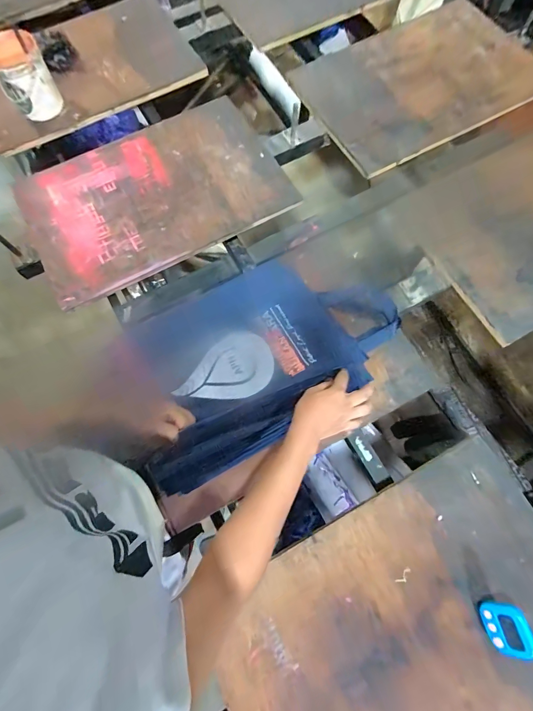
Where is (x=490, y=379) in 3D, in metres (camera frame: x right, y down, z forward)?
(1.010, 0.117, 1.507)

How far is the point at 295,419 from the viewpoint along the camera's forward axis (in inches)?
19.59

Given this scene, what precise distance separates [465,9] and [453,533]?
4.784 feet

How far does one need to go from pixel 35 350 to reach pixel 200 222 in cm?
167.6

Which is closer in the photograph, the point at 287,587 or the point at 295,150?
the point at 287,587

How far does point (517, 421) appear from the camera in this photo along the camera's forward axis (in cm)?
137.1

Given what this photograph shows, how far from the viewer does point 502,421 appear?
1389mm

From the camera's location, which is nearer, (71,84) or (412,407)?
(71,84)

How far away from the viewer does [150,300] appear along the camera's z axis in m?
0.830

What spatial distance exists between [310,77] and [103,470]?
1.099 metres

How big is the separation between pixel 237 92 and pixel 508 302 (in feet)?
7.499

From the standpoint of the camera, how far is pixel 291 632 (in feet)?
1.649

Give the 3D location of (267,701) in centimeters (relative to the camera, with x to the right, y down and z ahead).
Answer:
(0.0, 53.2, 46.7)

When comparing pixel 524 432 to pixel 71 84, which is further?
pixel 524 432

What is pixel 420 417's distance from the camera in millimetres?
1479

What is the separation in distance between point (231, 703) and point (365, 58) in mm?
1456

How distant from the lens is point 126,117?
164.5 cm

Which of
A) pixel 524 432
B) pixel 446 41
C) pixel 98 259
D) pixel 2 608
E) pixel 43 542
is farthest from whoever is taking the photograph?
pixel 524 432

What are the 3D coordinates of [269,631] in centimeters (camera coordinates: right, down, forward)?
(0.4, 45.3, 50.5)

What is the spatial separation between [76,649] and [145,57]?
1.441m

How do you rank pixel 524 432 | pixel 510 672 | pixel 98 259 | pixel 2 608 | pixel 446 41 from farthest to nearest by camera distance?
1. pixel 524 432
2. pixel 446 41
3. pixel 98 259
4. pixel 510 672
5. pixel 2 608

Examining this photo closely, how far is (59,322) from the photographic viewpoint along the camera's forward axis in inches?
75.18

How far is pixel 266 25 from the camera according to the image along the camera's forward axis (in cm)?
140.6
